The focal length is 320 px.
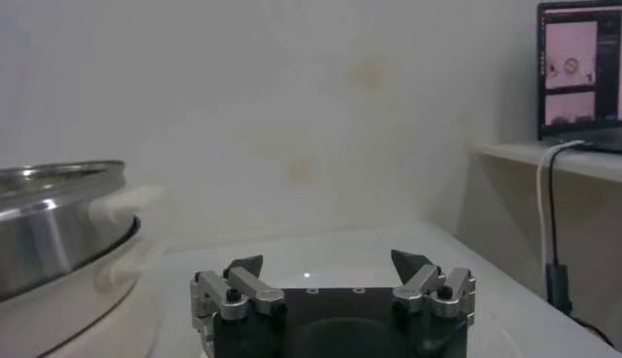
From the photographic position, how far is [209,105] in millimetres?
621

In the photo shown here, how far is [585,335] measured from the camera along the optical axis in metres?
0.36

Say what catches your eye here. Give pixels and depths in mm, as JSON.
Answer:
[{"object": "steamer", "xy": [49, 204], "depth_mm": 257}]

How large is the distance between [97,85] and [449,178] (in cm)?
74.7

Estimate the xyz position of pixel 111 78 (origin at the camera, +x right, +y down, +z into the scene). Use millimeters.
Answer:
(-375, -198, 588)

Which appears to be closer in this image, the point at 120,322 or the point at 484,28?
the point at 120,322

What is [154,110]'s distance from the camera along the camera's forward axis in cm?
61.2

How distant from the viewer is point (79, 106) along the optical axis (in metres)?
0.60

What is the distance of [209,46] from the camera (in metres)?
0.60

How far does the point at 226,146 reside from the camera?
2.106ft

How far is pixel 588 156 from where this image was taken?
0.49 meters

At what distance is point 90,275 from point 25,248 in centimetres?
5.7

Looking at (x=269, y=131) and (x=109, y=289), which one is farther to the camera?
(x=269, y=131)

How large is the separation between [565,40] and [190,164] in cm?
78.2

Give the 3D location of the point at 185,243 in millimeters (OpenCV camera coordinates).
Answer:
(-268, 122, 666)

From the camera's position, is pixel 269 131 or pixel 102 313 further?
pixel 269 131

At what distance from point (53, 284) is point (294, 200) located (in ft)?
1.53

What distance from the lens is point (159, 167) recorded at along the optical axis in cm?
63.5
